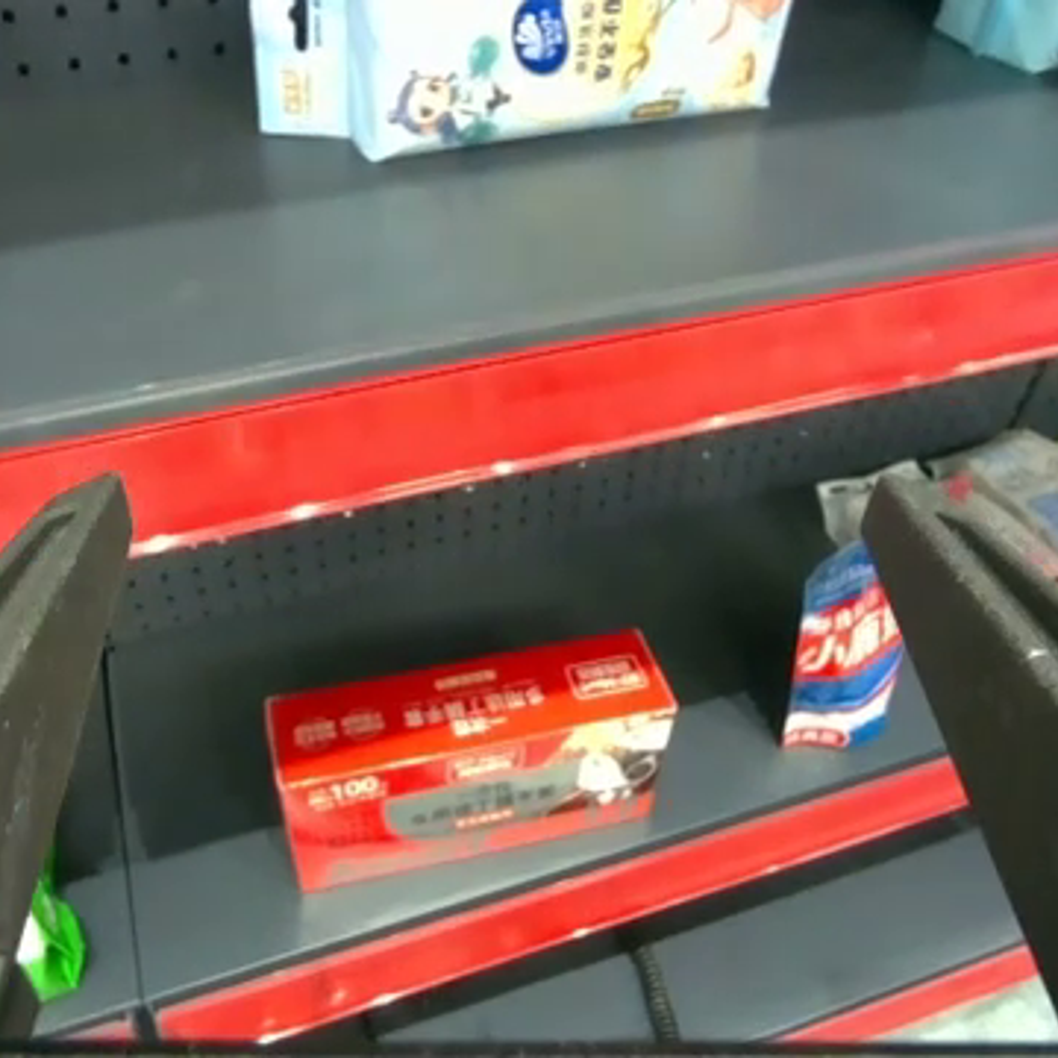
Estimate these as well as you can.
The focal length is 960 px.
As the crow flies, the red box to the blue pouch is ten inches.
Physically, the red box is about nine inches in length.
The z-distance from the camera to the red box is twenty-two inches.
